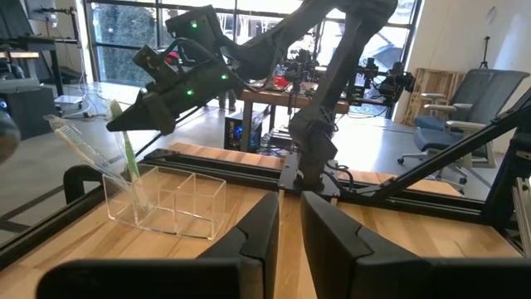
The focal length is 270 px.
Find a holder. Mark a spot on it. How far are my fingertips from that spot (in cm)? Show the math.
Where the fingertips would meet: at (292, 199), depth ≈ 11.0 cm
Holder: at (185, 203), depth ≈ 49.6 cm
Forward = object depth - fingertip depth = 49.6 - 11.0 = 38.6 cm
Right of the fingertips ≈ -16.1 cm
Down from the fingertips ≈ 7.7 cm
Total distance = √(forward² + right² + down²) = √(38.6² + (-16.1)² + 7.7²) = 42.5 cm
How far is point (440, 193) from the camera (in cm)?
59.0
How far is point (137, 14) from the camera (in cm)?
413.0
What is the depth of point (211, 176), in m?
0.598
